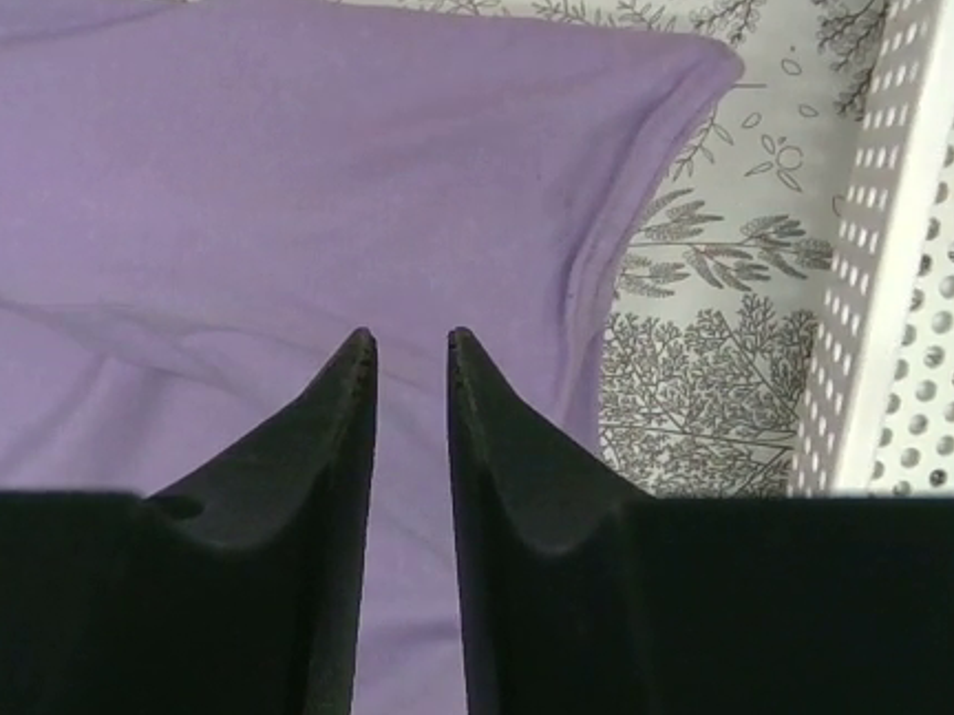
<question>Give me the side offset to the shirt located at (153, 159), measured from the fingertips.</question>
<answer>Around 8.9 cm left.</answer>
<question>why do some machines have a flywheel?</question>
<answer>A flywheel stores rotational energy and smooths out changes in speed.</answer>
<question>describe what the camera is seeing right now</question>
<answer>A dark two-fingered gripper is over a piece of purple fabric, with a plant-print surface and a white perforated basket off to the right.</answer>
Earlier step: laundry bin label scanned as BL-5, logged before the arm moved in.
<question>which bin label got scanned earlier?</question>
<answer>The scanned bin label was BL-5.</answer>
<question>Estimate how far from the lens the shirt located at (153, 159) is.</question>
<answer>Looks like 29.4 cm.</answer>
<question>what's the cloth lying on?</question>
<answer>It's lying on a white surface printed with dark leaves and branches.</answer>
